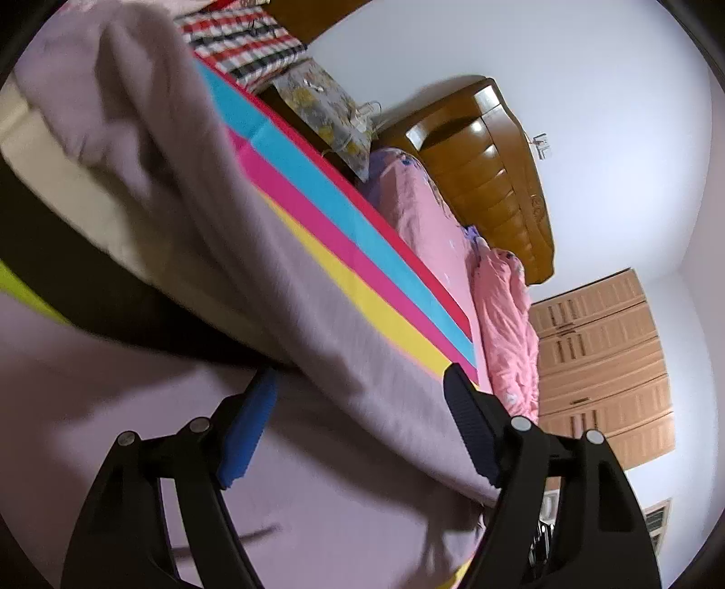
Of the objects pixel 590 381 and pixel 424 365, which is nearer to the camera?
pixel 424 365

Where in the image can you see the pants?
(316, 290)

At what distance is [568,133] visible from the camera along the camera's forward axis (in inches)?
42.66

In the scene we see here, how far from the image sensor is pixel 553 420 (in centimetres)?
204.1

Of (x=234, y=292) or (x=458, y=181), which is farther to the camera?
(x=458, y=181)

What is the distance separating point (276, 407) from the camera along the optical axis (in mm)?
162

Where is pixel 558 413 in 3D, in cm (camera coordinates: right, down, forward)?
(189.2, 110.5, 203.1)

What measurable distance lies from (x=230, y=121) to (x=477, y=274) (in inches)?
50.10

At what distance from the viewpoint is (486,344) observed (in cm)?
108.5

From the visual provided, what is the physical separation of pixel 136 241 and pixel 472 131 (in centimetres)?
140.2

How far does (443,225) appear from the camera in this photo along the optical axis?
1.15 metres

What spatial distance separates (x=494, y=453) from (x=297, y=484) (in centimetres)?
14.2

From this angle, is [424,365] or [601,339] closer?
[424,365]

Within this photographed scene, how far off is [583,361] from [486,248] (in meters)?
1.81

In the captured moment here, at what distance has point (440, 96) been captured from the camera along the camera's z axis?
1.08 metres

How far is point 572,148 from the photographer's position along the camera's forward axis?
1.15m

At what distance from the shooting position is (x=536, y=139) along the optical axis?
3.848 ft

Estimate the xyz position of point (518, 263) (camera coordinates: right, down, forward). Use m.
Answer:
(0.816, -0.184, 1.287)

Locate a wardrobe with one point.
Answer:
(602, 362)
